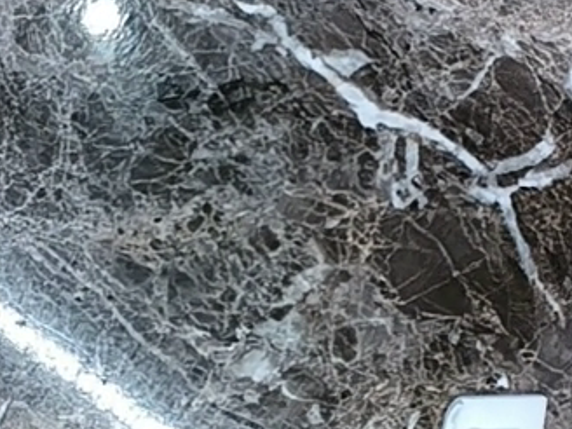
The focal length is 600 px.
Please report the distance between the lens and pixel [44, 325].
Around 18.4 cm
i need the depth for pixel [456, 171]
Around 17.3 cm
i need the depth for pixel [171, 304]
Around 18.0 cm
Give an estimate of the distance between pixel [171, 304] and pixel [40, 180].
Around 5.9 cm
dist pixel [60, 220] to pixel [403, 220]?
Around 10.7 cm
How far from pixel [267, 419] is pixel [456, 171]?
Around 9.5 cm
